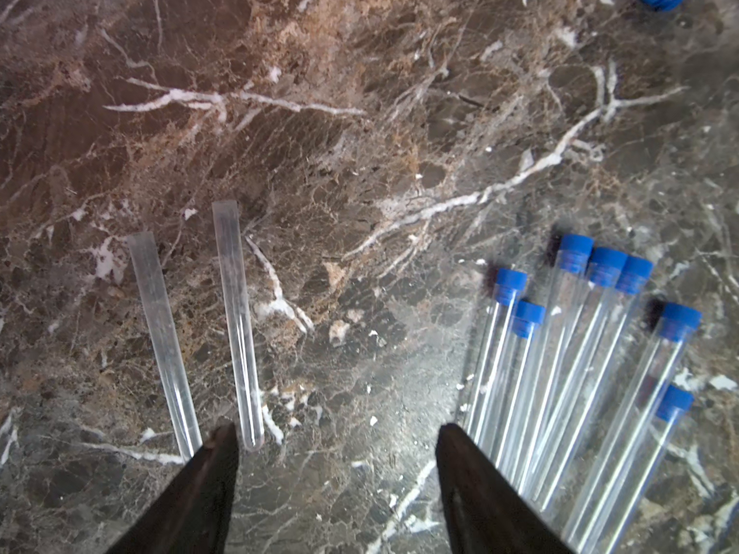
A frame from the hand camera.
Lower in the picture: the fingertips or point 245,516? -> point 245,516
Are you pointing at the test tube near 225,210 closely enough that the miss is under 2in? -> no
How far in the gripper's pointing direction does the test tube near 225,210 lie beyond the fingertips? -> 0.142m
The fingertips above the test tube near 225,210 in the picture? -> no
